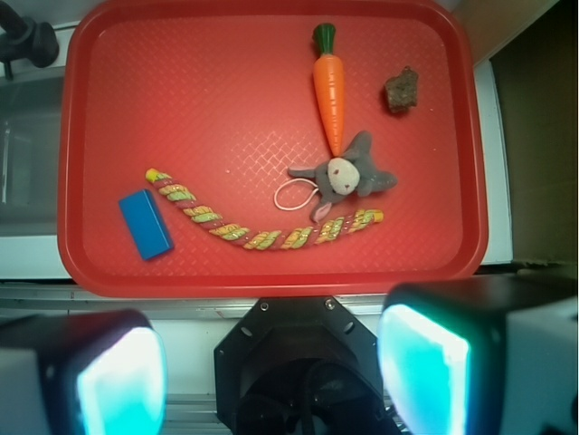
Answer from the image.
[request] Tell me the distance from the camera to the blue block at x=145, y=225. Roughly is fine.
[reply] 0.28 metres.
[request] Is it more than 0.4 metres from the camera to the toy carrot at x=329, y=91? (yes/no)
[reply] No.
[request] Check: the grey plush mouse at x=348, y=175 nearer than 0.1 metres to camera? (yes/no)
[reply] No.
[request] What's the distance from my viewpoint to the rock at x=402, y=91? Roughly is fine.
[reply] 0.27 metres.
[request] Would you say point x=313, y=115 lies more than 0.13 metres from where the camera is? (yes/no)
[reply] Yes.
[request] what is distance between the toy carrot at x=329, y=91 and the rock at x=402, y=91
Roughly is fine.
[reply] 0.07 metres.
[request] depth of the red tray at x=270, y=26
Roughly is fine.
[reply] 0.30 metres.
